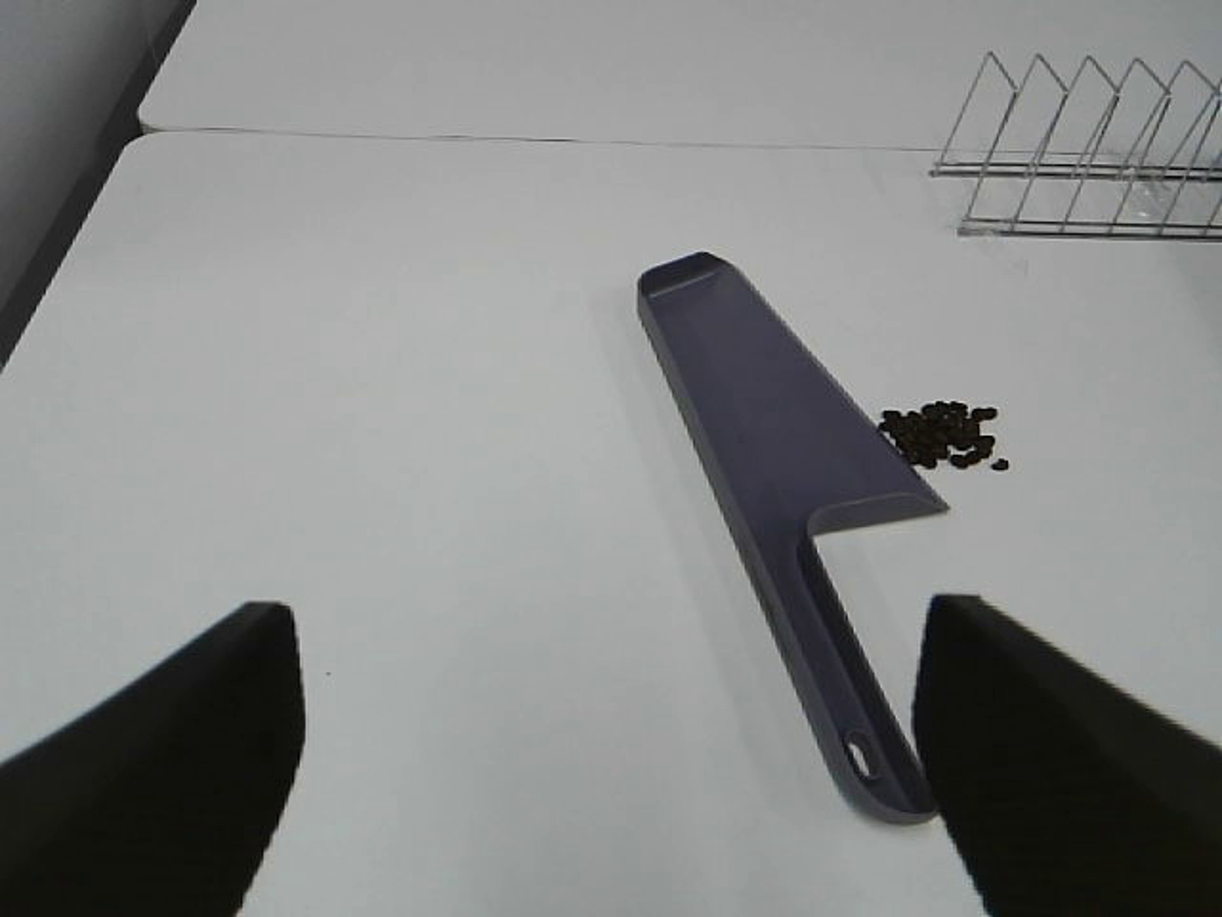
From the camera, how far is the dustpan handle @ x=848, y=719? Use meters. ~0.380 m
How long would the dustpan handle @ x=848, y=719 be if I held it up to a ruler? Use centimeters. ~11.5 cm
